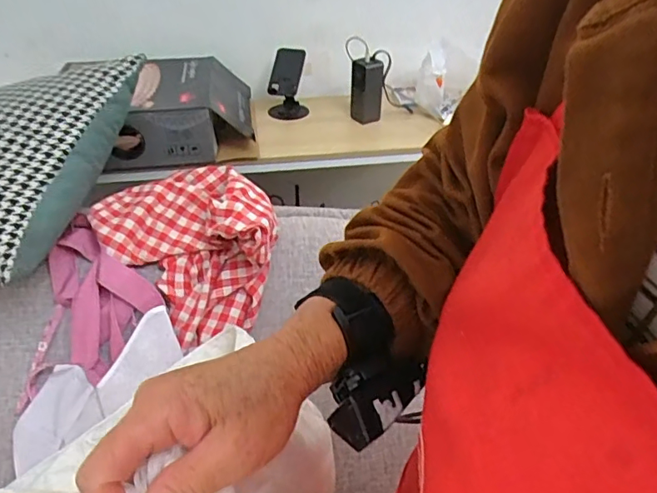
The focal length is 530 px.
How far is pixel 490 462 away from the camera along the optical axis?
0.663 feet

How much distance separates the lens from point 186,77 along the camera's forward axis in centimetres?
104.5

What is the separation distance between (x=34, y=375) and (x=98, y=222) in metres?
0.22

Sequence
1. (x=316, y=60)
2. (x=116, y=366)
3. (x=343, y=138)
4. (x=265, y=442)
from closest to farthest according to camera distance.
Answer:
(x=265, y=442), (x=116, y=366), (x=343, y=138), (x=316, y=60)

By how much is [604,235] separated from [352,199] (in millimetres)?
1269

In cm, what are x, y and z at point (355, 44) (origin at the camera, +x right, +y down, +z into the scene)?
(5.3, -40.3, 105.3)

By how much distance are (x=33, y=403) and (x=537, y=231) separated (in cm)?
68.7

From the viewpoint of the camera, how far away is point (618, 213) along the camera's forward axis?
15.5 cm

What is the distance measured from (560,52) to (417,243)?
0.14m

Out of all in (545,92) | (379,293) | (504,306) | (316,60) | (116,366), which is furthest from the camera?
(316,60)

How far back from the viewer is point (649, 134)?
0.15 meters

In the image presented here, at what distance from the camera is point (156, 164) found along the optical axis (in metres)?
0.97

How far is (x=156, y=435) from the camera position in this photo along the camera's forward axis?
0.859 ft

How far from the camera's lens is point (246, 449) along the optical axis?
26.5 cm

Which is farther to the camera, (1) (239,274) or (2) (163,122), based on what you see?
(2) (163,122)

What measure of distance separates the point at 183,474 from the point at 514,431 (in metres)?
0.16

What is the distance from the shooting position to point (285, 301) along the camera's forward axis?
29.38 inches

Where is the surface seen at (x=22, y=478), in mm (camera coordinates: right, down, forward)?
(-369, 279, 635)

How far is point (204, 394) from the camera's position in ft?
0.90

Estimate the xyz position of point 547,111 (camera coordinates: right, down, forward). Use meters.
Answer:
(0.100, -0.062, 0.242)

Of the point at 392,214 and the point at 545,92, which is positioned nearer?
the point at 545,92

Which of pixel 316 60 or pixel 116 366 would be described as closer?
pixel 116 366

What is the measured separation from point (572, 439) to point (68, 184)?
660 millimetres
